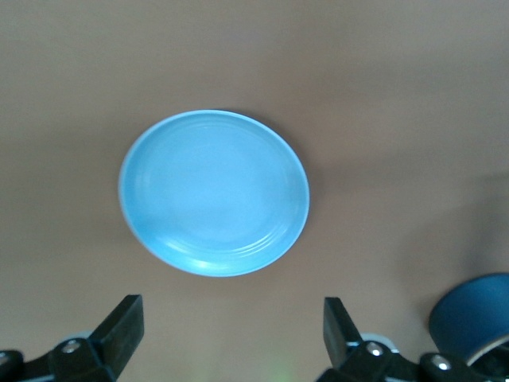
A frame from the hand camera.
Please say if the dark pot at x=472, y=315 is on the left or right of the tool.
right
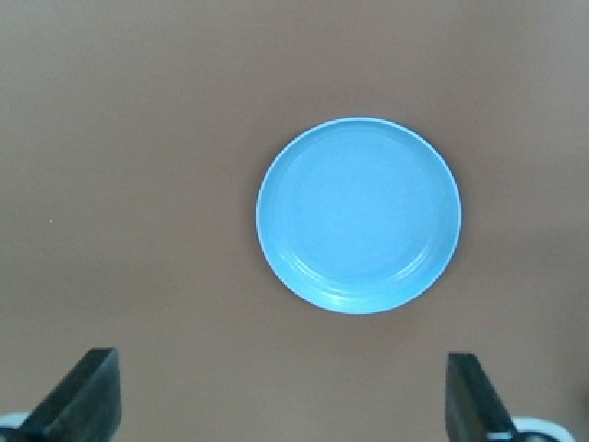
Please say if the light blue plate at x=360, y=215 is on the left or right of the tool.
right
